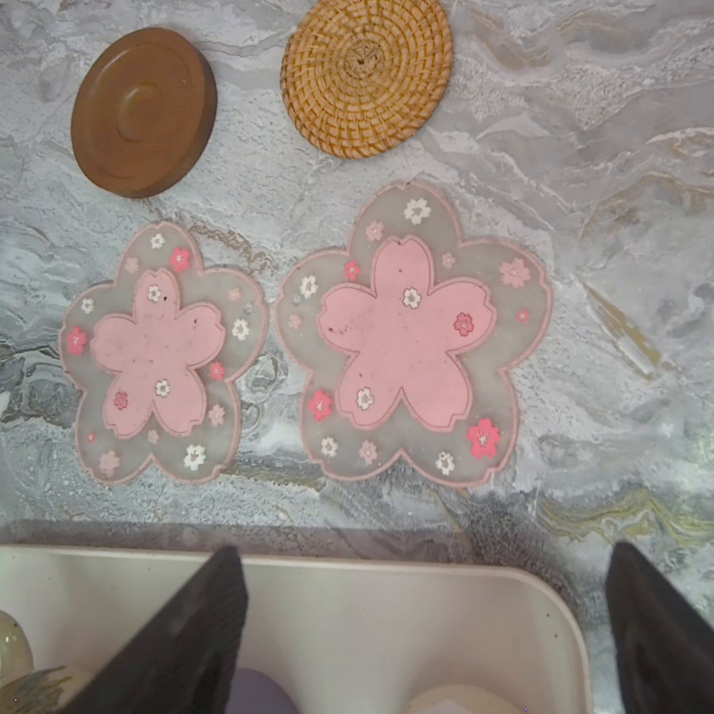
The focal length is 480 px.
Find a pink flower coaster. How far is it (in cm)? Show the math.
Location: (414, 315)
Opposite edges: (277, 303), (512, 367)
Size in the image = √((512 - 277)² + (367 - 303)²) = 244 px
True size ≈ 13.9 cm
Distance = focal length × true size / size in the image = 480 × 13.9 / 244 = 27.3 cm
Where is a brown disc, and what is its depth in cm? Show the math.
Location: (143, 116)
Opposite edges: (113, 192), (175, 32)
Size in the image = √((175 - 113)² + (192 - 32)²) = 172 px
True size ≈ 10.8 cm
Distance = focal length × true size / size in the image = 480 × 10.8 / 172 = 30.1 cm
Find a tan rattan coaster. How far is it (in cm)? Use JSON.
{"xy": [367, 56], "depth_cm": 28.6}
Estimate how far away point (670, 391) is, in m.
0.22
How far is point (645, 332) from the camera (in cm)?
22.9
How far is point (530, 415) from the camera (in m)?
0.24
